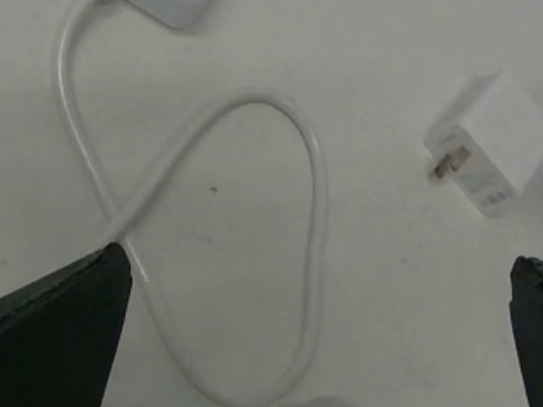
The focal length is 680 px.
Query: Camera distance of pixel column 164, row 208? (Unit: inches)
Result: Approx. 11.3 inches.
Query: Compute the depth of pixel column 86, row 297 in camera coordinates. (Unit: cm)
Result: Approx. 13.1 centimeters.
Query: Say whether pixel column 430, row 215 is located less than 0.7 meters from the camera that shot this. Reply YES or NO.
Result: YES.
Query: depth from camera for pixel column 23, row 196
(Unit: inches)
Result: Approx. 10.4 inches.
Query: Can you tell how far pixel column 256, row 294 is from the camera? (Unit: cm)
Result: Approx. 29.3 centimeters.
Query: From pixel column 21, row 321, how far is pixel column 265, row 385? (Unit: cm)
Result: Approx. 19.0 centimeters.
